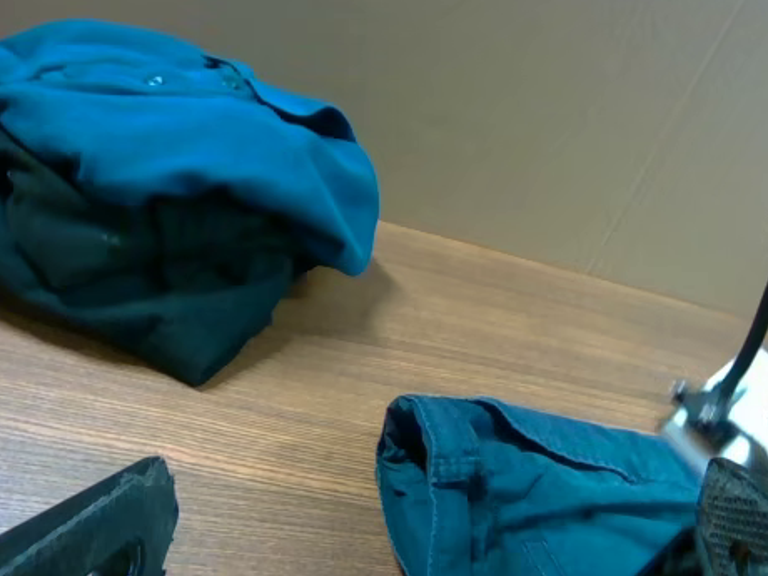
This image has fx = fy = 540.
**Question:** If you cut the picture in two and binned the half with the blue fabric near x=152, y=119, which half, left or right, did you bin?
**Answer:** Left

**Question:** To put the blue fabric near x=152, y=119 at the image centre by sliding the object itself, should it move right or left?
**Answer:** Right

**Question:** If I flick the cloth near x=538, y=501 sideways toward whichever left-or-right border of the image is farthest, does it go right or left?
**Answer:** Left

